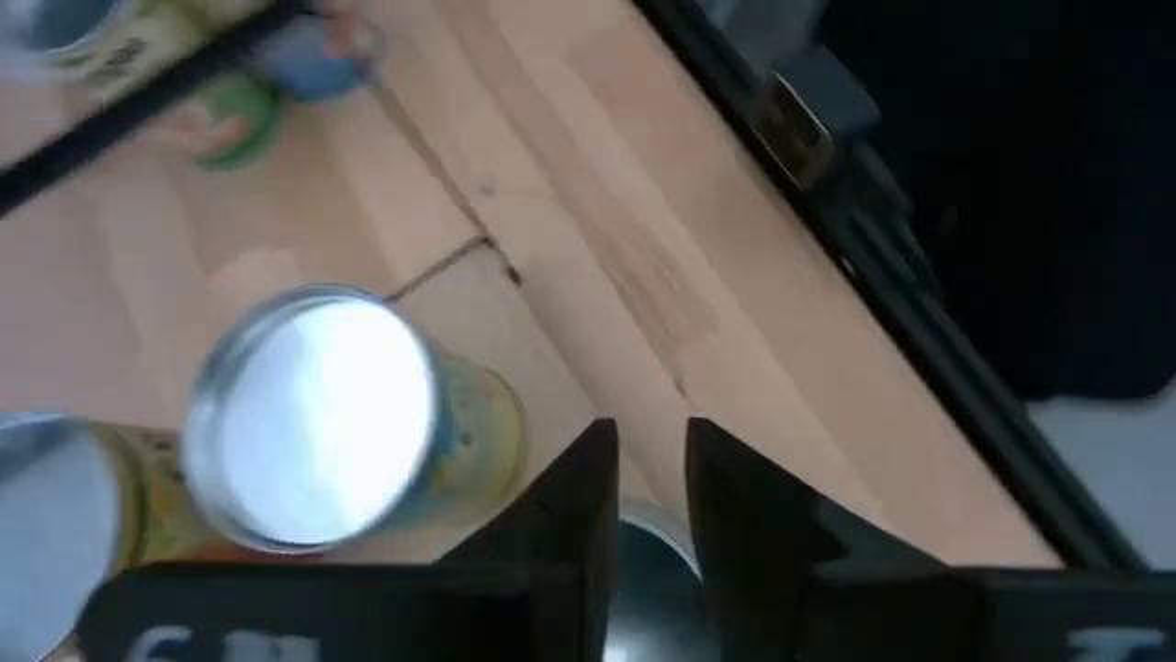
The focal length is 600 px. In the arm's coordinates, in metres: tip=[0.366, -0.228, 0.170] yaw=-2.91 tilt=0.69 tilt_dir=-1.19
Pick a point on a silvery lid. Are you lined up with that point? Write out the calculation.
Silvery lid: pixel (313, 405)
Where the gripper would land if lowered straight down: (664, 500)
Error right in the image: about -0.088 m
Error up in the image: about 0.016 m
Image right, in the arm's axes = (cos(yaw), sin(yaw)) = (cos(-2.91), sin(-2.91)) = (-0.973, -0.230)
Image up, in the arm's axes = (-sin(yaw), cos(yaw)) = (0.230, -0.973)
Move = error right * image right + error up * image up = -0.088 * (-0.973, -0.230) + 0.016 * (0.230, -0.973) = (0.089, 0.005) m
Goal = tip + move = (0.366, -0.228) + (0.089, 0.005) = (0.455, -0.223) m
Distance to move = sqrt(0.089^2 + 0.005^2) = 0.089 m
Lined up (within 0.02 m)? 0.089 >= 0.02, so no
